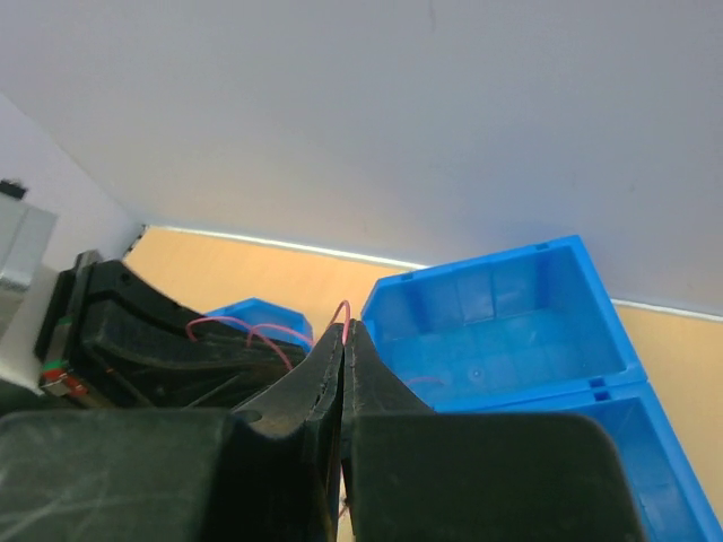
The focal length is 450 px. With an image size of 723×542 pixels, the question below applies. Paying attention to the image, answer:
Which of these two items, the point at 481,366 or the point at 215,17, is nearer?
the point at 215,17

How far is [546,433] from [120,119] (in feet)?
2.201

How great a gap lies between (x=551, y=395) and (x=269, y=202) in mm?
429

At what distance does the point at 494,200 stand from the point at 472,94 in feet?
0.410

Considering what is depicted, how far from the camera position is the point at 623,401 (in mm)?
341

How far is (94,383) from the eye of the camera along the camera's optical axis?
0.185 meters

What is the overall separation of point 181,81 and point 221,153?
0.100m

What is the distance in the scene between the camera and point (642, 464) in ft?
1.152

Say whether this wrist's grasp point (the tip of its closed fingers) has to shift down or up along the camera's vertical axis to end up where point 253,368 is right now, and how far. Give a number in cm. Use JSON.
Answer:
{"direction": "down", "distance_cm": 3.3}

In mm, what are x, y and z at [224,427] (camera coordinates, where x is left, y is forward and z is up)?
(10, 33, -11)

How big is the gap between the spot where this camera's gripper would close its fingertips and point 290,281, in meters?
0.513

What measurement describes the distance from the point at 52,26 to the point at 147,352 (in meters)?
0.473

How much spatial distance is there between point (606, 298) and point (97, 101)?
62.6 cm

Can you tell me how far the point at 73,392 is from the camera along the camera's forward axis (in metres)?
0.183

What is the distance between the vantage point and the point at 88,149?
67.3 centimetres

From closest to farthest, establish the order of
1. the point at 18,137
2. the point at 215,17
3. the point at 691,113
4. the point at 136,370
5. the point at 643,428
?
the point at 136,370
the point at 691,113
the point at 643,428
the point at 215,17
the point at 18,137

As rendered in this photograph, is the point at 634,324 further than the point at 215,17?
Yes

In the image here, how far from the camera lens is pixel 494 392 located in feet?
1.563

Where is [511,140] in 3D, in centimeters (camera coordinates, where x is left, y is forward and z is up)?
(-12.8, 38.6, 11.6)

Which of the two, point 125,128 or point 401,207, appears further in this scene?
point 125,128

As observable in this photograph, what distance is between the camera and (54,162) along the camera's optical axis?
0.717 meters

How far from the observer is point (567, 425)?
0.109 ft

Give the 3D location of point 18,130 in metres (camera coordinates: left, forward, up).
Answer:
(0.520, 0.665, 0.217)

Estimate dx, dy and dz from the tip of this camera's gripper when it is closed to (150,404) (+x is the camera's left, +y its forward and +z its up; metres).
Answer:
(0.097, 0.064, -0.044)

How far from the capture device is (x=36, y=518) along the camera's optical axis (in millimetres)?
30

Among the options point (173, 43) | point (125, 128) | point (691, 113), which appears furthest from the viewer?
point (125, 128)

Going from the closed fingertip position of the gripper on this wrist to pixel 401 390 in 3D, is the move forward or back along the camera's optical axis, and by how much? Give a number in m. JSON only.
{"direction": "back", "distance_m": 0.061}
